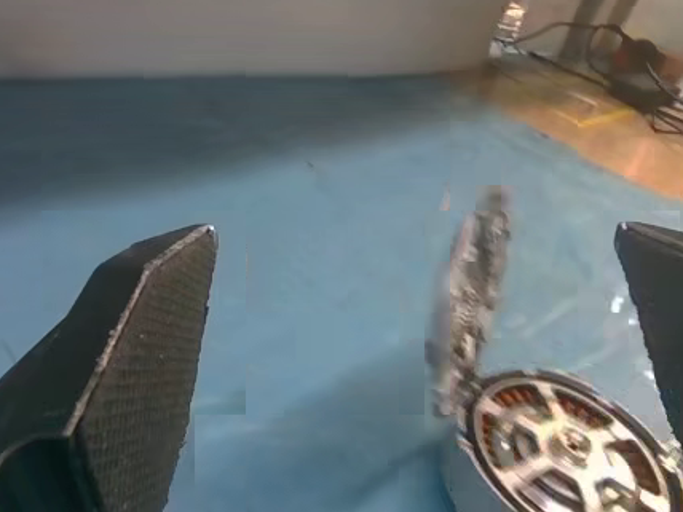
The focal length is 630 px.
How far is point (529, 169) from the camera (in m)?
0.590
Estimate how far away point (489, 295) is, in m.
0.250
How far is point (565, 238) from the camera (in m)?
0.478
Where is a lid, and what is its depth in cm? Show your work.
Location: (469, 281)
Endpoints: (440, 415), (492, 188)
Apparent size = √((492 − 440)² + (415 − 188)²) = 233 px
Actual size ≈ 8.7 cm
Depth = focal length × actual size ÷ apparent size = 630 × 8.7 ÷ 233 = 23.5 cm
